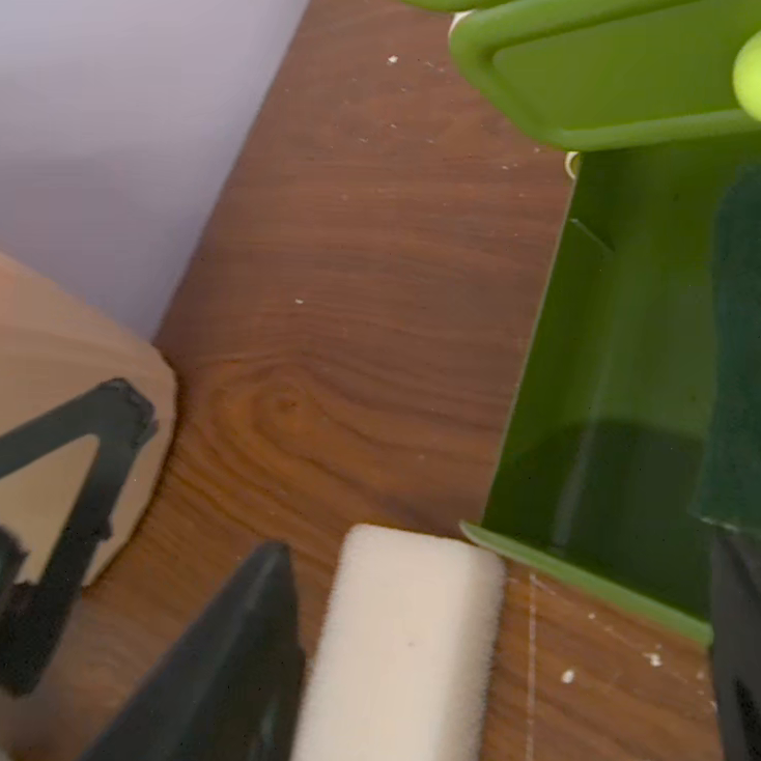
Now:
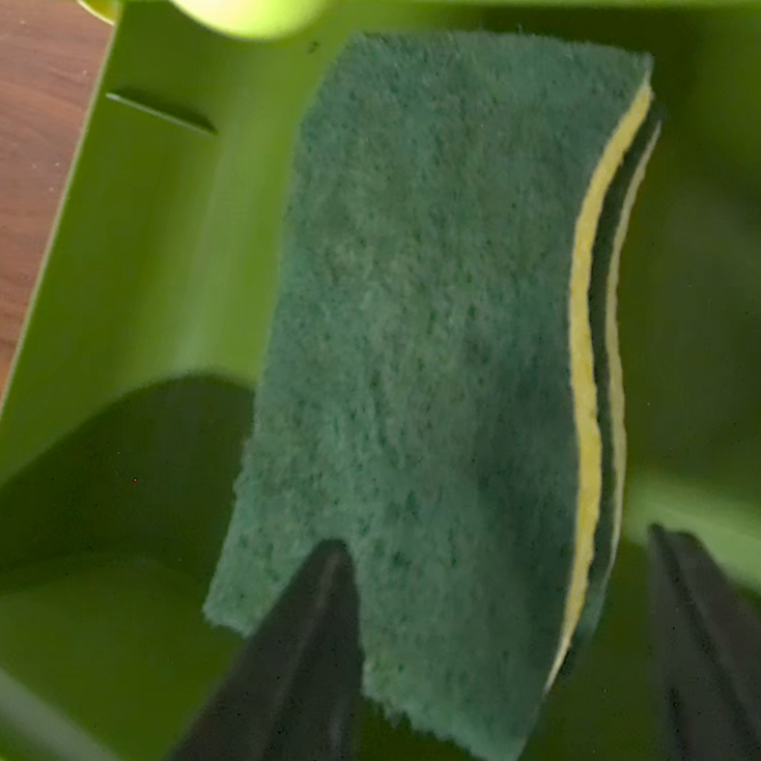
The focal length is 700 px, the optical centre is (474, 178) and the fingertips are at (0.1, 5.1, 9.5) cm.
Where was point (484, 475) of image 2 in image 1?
out of view
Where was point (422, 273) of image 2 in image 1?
out of view
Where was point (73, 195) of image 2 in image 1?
[551, 282]
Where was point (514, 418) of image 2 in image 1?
out of view
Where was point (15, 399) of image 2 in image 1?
[517, 410]
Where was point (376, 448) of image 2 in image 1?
out of view
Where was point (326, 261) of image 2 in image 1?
[750, 292]
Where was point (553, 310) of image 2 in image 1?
out of view
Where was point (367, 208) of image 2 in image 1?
out of view
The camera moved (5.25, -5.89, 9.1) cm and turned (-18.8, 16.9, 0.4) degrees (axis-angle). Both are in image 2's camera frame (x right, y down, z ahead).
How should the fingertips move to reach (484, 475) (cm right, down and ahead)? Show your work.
Same point in image 1: out of view, so can't triangulate
Estimated depth ≈ 12.3 cm
Right of the camera ≈ 0.2 cm
Down from the camera ≈ 4.9 cm
Offset = (right, down, depth) - fingertips = (0.2, 4.9, 12.3) - (0.1, 5.1, 9.5) = (0.1, -0.2, 2.8) cm
If I closed now, would that point be between the fingertips? no
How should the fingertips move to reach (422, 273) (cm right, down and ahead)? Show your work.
Same point in image 1: out of view, so can't triangulate
Estimated depth ≈ 13.6 cm
Right of the camera = (x - centre x) · depth / focal length = (422 - 474) · 13.6 / 700 = -1.0 cm
Down from the camera = (y - centre y) · depth / focal length = (273 - 178) · 13.6 / 700 = 1.8 cm
Offset = (right, down, depth) - fingertips = (-1.0, 1.8, 13.6) - (0.1, 5.1, 9.5) = (-1.1, -3.3, 4.1) cm
If I closed now, would that point be between the fingertips? no
